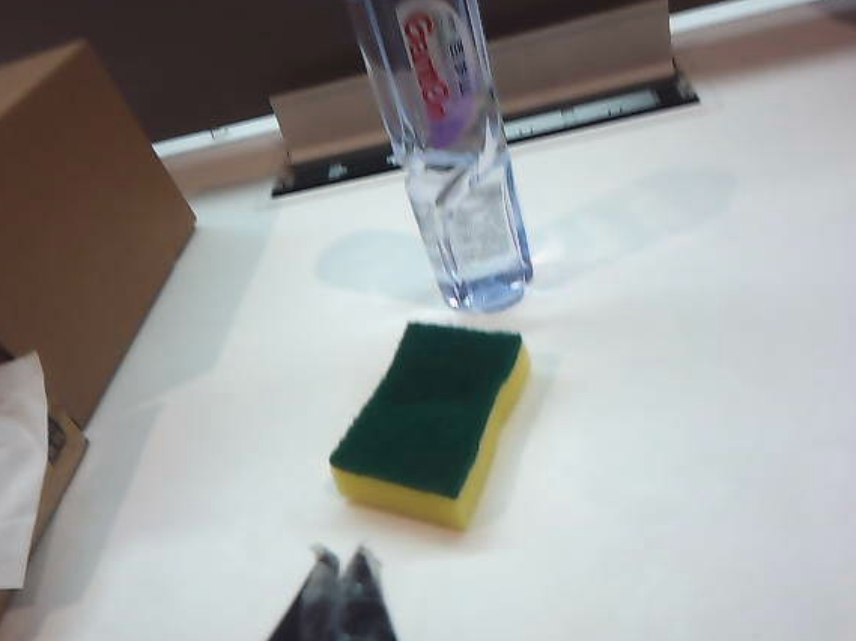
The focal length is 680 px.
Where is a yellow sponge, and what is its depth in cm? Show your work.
Pixel: (434, 420)
Edge pixels: (392, 510), (466, 328)
Size in the image = √((466 - 392)² + (510 - 328)²) = 196 px
Actual size ≈ 10.5 cm
Depth = focal length · actual size / size in the image = 680 · 10.5 / 196 = 36.4 cm
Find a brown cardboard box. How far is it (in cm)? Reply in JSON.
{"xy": [35, 206], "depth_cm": 43.2}
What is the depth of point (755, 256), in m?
0.40
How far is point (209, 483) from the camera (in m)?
0.38
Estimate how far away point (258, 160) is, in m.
0.69
